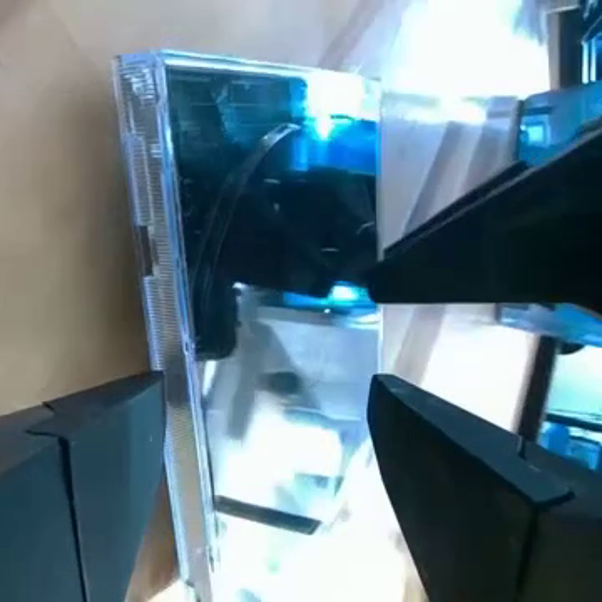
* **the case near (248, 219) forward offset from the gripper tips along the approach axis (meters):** 0.02
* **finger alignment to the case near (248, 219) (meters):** left 0.01; up 0.03
